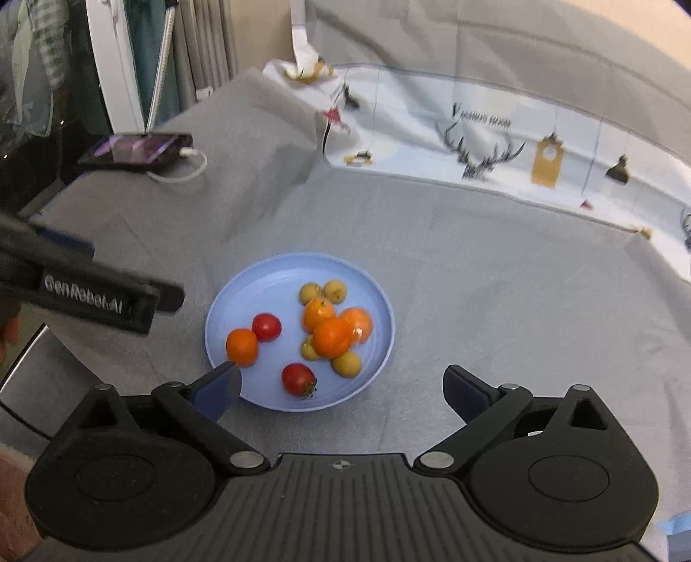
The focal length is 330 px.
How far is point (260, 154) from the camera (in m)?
0.42
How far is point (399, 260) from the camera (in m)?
0.43
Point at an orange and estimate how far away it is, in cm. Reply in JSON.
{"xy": [241, 342], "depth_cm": 30.0}
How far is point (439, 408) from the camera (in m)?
0.29
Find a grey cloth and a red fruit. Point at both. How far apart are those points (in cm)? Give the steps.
Grey cloth: at (540, 299), depth ≈ 38.4 cm
Red fruit: at (264, 324), depth ≈ 32.6 cm
Offset across the image ≈ 35.2 cm
Depth offset = 38.4 − 32.6 = 5.8 cm
Total distance = √(offset across the image² + depth offset²) = √(35.2² + 5.8²) = 35.7 cm
